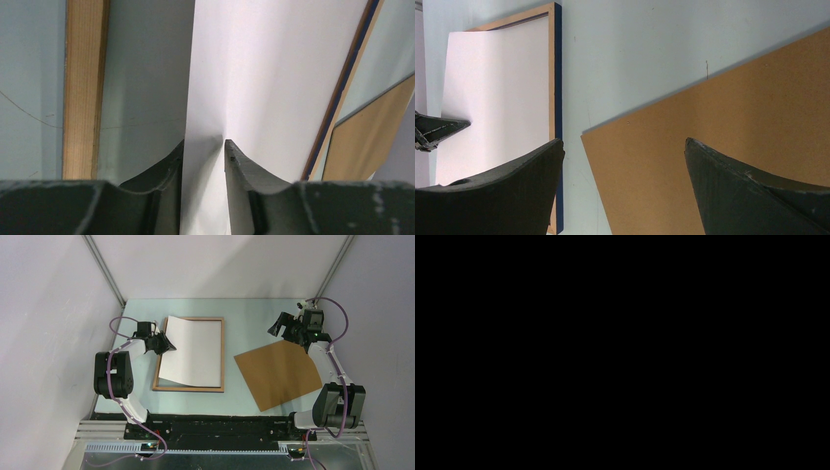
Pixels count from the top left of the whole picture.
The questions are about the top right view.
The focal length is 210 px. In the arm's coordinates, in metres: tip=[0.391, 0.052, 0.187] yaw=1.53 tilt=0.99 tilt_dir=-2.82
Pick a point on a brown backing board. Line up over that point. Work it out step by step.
Brown backing board: pixel (733, 122)
Going straight down, the gripper lands at: (680, 132)
Gap right in the picture ≈ 0.068 m
Gap up in the picture ≈ 0.014 m
Picture right, in the arm's axes = (cos(yaw), sin(yaw)) = (cos(1.53), sin(1.53)) = (0.041, 0.999)
Picture up, in the arm's axes = (-sin(yaw), cos(yaw)) = (-0.999, 0.041)
Move = gap right × picture right + gap up × picture up = 0.068 × (0.041, 0.999) + 0.014 × (-0.999, 0.041) = (-0.011, 0.069) m
Target = tip + move = (0.391, 0.052) + (-0.011, 0.069) = (0.380, 0.121) m
Length of the move = √((-0.011)² + 0.069²) = 0.070 m
Lined up already (within 0.02 m)? 0.070 ≥ 0.02, so no
